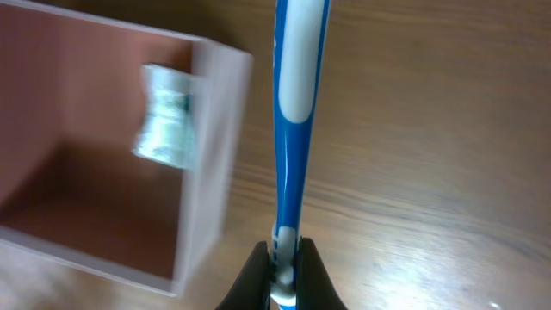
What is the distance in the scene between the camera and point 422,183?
0.249 meters

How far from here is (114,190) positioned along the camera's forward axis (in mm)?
309

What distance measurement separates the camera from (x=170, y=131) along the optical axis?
0.805 ft

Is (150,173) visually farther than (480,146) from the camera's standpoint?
Yes

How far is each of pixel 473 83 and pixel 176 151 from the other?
0.837 feet

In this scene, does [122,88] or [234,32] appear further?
[122,88]

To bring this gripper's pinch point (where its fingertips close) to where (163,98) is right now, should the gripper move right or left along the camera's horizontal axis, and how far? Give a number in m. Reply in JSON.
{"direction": "left", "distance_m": 0.094}

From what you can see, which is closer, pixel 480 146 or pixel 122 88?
pixel 480 146

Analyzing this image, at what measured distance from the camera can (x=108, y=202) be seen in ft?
1.024

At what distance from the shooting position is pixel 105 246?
25.2 cm

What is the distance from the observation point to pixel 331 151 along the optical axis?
25.6cm

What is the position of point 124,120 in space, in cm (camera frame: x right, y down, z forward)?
(-15.3, -3.5, 28.6)

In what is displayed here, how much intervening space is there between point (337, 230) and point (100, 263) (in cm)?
21.3

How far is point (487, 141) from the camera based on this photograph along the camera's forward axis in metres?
0.230

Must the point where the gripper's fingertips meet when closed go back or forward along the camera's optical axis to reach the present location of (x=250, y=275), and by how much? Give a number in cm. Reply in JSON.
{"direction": "back", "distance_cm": 2.5}

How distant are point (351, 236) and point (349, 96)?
135mm

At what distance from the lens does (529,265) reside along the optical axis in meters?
0.250

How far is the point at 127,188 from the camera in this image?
12.02 inches

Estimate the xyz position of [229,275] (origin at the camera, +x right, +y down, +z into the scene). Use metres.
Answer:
(-0.049, 0.137, 0.313)

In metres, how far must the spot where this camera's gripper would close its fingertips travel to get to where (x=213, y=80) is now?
0.122

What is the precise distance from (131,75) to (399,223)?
29.4cm

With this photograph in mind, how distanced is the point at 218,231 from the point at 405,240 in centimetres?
18.8

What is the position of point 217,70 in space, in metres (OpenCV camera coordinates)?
(-0.036, -0.054, 0.180)

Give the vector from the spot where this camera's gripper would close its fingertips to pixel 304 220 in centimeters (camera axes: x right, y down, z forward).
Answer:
(3.1, 3.2, 18.4)

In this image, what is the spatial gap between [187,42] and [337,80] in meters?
0.139
